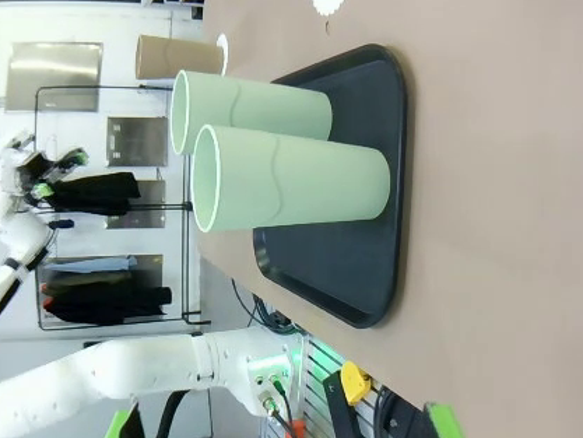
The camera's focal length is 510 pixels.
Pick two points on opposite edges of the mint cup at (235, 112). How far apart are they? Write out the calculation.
Real span: about 17.1 cm
Opposite edges: (171, 112), (330, 112)
Apparent span = 330 - 171 = 159 px
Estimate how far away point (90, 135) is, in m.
3.832
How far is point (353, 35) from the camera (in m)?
0.472
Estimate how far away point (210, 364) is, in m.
0.936
